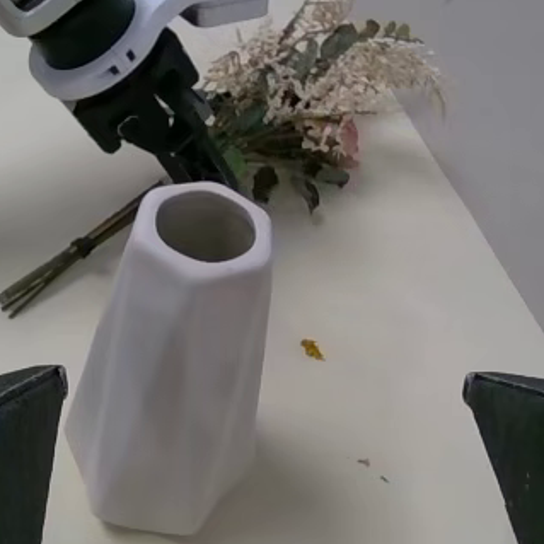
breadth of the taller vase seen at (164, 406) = 6.0 cm
